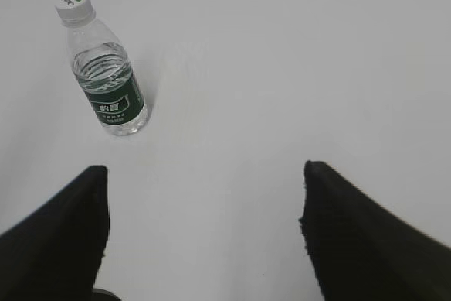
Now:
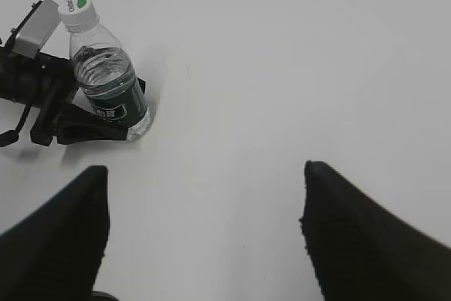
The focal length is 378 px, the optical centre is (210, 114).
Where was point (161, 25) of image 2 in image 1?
[159, 23]
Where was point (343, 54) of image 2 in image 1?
[340, 51]
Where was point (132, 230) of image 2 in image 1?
[128, 225]
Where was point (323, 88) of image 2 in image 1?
[319, 85]
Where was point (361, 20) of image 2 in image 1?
[358, 18]
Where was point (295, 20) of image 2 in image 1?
[292, 18]
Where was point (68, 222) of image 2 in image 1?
on the gripper
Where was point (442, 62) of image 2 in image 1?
[438, 59]
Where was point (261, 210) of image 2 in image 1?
[257, 205]
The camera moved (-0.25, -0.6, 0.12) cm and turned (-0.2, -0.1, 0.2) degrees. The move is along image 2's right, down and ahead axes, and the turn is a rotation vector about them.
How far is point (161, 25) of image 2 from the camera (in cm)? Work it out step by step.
In image 1: (159, 23)
Lens distortion: small
Corrected for the turn = (159, 23) rotated by (0.2, 0.1, -0.2) degrees = (159, 22)
Shift in y = 22 - 25 = -3 px, too small to triangulate
Depth ~ 60.4 cm
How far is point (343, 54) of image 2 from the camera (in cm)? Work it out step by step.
In image 1: (340, 51)
Lens distortion: small
Corrected for the turn = (340, 51) rotated by (0.2, 0.1, -0.2) degrees = (341, 49)
Shift in y = 49 - 54 = -5 px, too small to triangulate
Depth ~ 51.3 cm
